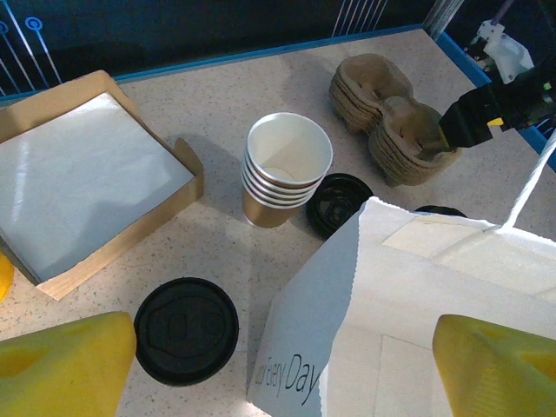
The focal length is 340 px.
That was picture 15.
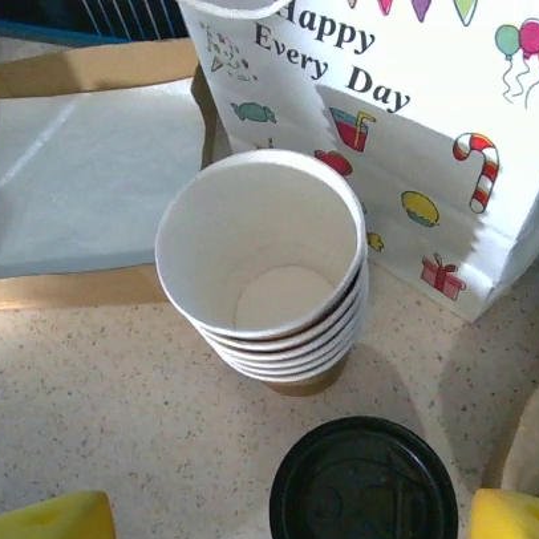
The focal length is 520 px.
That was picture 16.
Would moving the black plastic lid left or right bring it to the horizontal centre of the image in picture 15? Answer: right
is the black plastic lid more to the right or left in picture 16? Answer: right
